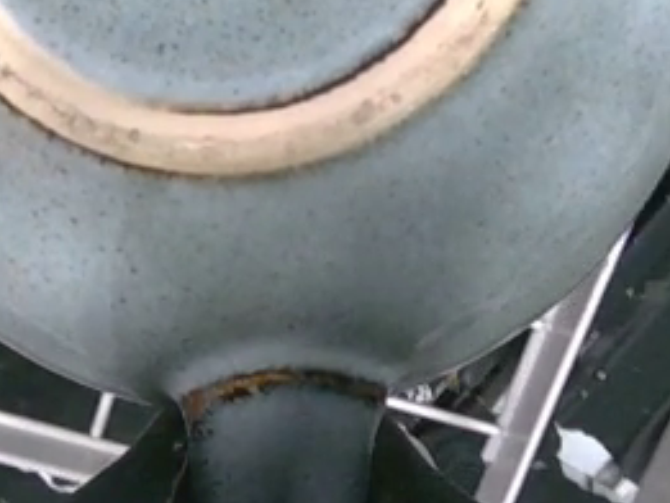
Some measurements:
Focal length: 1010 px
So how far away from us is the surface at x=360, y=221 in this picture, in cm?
Maybe 9.0 cm.
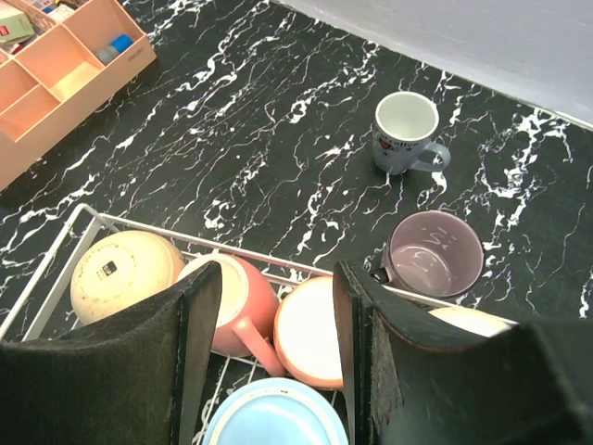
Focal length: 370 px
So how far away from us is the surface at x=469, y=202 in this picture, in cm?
Maybe 45.0 cm.
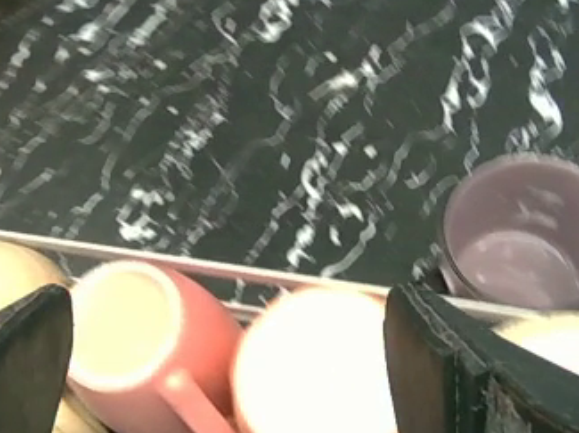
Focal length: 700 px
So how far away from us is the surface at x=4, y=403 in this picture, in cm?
Maybe 11.3 cm.
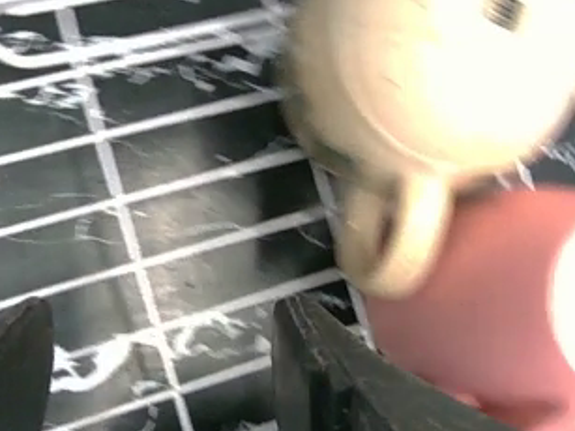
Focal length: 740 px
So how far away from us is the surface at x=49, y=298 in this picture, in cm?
Maybe 31.2 cm.
